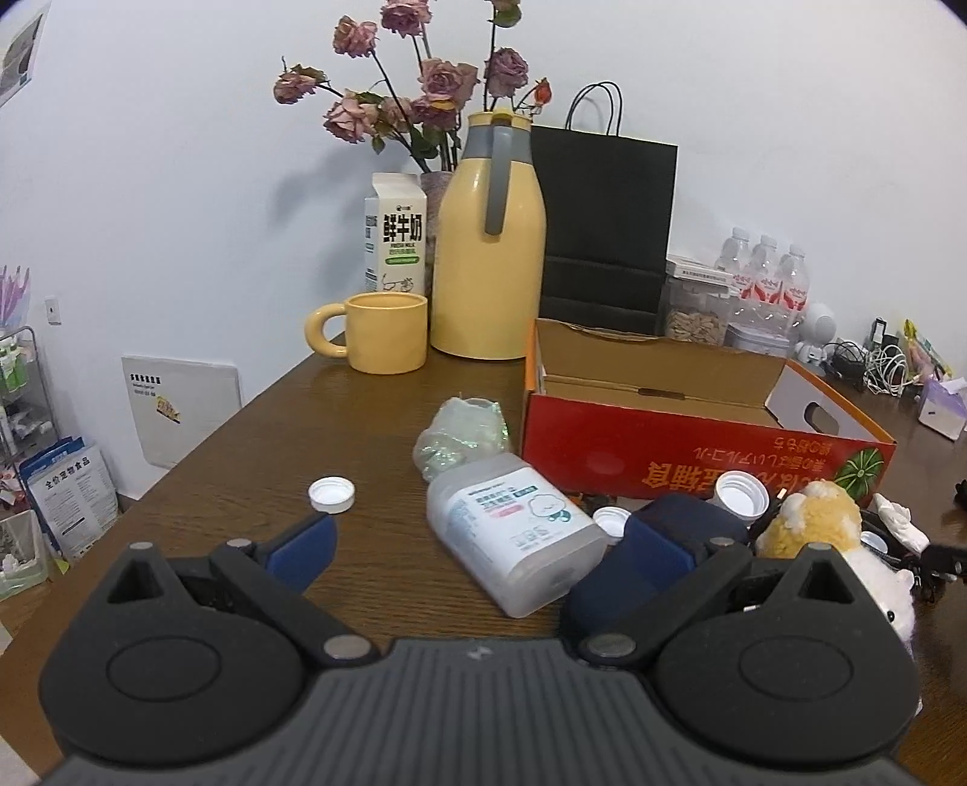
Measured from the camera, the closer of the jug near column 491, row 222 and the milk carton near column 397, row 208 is the jug.
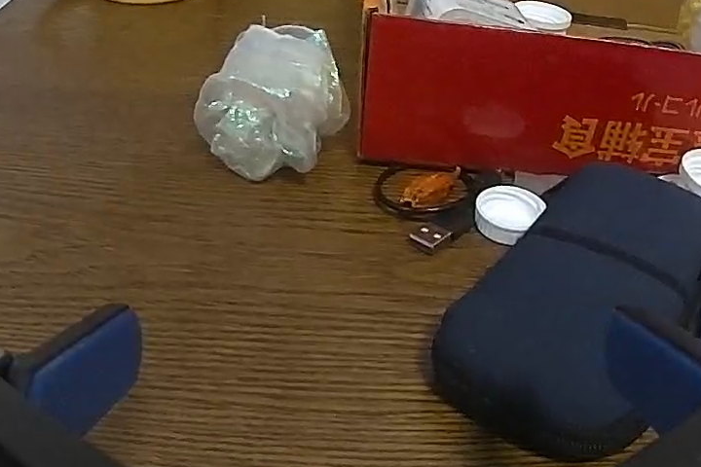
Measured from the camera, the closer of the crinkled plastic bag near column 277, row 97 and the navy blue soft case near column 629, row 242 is the navy blue soft case.
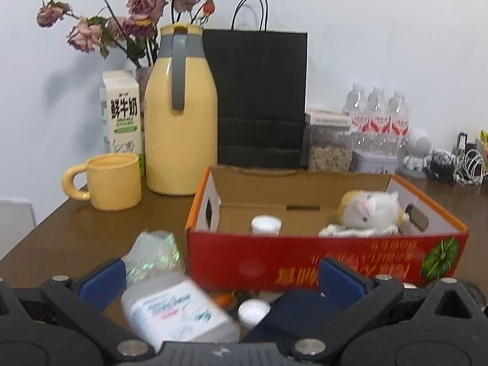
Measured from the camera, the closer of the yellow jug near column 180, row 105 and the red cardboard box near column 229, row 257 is the red cardboard box.
